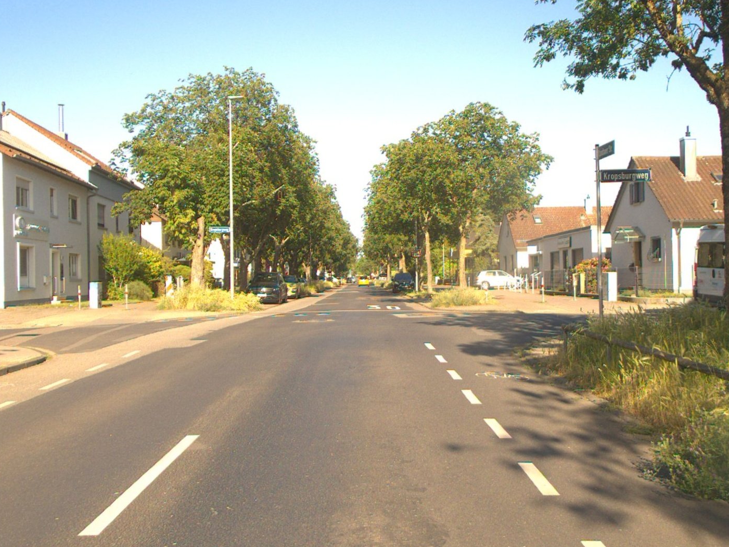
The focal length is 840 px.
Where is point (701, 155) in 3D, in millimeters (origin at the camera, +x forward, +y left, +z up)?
(38441, -15596, 5177)

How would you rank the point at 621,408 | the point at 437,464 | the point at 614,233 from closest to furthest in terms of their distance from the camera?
the point at 437,464 → the point at 621,408 → the point at 614,233

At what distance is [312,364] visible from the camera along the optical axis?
1300 cm

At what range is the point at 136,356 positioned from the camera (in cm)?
1550

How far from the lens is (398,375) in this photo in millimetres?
11811

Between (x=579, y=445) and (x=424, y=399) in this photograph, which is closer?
(x=579, y=445)

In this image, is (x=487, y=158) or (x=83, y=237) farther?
(x=83, y=237)

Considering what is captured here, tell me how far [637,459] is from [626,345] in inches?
156

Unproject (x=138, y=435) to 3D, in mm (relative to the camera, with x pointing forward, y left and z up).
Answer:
(7969, 2122, -1449)

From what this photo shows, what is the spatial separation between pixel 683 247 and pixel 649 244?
11.3 ft

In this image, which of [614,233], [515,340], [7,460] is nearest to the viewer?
[7,460]

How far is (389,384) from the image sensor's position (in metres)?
11.0

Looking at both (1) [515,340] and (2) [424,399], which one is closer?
(2) [424,399]

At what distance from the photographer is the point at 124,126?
4407cm

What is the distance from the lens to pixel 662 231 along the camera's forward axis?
117ft

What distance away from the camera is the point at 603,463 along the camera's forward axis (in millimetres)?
6732

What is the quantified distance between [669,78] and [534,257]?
5201cm

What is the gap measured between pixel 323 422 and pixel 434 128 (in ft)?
96.5

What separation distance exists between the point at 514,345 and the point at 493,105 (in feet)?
64.7

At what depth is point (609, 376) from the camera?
10.2 meters

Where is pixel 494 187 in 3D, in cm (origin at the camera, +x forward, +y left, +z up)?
(3447, -537, 340)

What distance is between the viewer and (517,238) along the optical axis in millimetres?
67992

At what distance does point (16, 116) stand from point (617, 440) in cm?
4609
